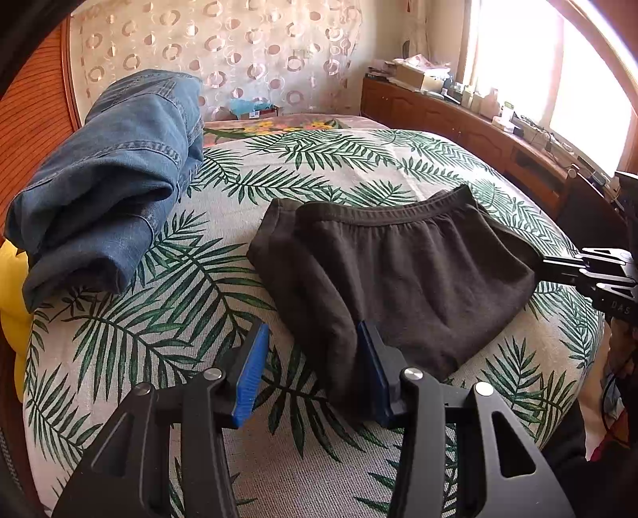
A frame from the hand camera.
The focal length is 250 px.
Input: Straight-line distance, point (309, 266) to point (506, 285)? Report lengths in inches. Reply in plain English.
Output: It's about 5.9 in.
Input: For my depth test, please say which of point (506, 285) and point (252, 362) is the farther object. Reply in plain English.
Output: It's point (506, 285).
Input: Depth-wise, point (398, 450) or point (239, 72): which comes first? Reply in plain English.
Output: Point (398, 450) is nearer the lens.
